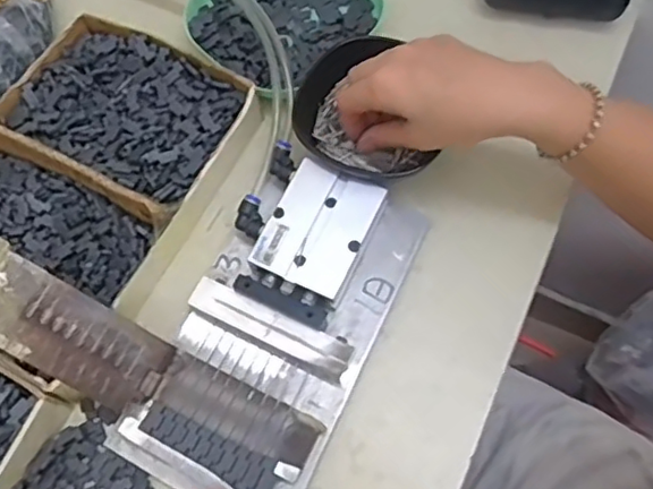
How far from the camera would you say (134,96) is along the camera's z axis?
473mm

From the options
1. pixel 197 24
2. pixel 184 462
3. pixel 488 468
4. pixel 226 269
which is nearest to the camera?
pixel 184 462

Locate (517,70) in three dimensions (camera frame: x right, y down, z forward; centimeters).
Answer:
(10.9, -10.1, 38.1)

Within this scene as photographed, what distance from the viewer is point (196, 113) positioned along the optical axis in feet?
1.515

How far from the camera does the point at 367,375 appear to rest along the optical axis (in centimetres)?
42.4

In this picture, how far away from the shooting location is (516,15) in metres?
0.521

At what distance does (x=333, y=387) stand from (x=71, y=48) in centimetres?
31.9

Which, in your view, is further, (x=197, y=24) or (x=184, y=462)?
(x=197, y=24)

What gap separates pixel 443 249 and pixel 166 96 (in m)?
0.224

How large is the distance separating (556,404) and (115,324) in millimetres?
376

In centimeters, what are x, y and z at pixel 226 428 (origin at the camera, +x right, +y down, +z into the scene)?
(-6.0, 10.6, 40.1)

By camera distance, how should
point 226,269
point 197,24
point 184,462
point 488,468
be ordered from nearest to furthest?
1. point 184,462
2. point 226,269
3. point 197,24
4. point 488,468

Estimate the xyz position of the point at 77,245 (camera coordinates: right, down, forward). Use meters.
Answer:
(-0.166, 0.000, 0.437)

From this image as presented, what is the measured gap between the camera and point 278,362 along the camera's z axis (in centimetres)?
42.2

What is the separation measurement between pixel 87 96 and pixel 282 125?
0.151 m

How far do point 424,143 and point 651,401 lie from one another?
0.363 meters

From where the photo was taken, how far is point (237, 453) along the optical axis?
0.396m

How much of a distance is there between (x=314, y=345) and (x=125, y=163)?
181 mm

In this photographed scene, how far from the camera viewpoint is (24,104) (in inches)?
18.41

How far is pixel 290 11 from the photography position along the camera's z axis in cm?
53.2

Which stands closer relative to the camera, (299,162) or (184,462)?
(184,462)

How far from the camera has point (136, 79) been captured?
0.478 meters

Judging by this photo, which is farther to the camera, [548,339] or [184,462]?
[548,339]
